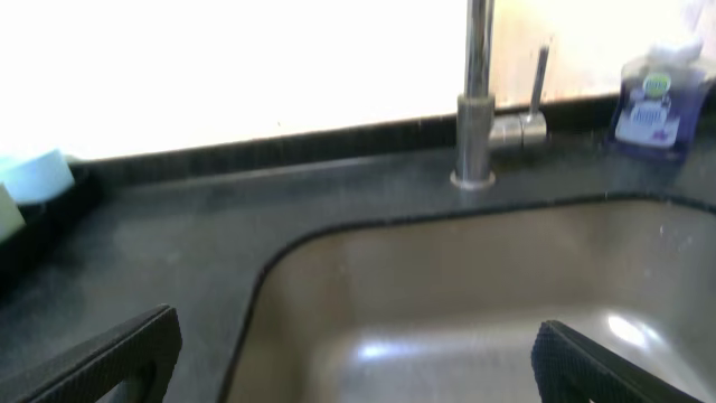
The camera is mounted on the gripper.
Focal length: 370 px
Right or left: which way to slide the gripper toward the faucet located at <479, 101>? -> right
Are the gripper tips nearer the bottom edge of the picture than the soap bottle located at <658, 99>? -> yes
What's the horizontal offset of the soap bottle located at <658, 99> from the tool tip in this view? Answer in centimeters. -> right by 30.7
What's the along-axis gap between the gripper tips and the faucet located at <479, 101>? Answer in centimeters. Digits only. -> 28.9
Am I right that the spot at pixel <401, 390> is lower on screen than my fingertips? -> yes
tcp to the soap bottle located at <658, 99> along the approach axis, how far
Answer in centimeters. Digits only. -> 32.0
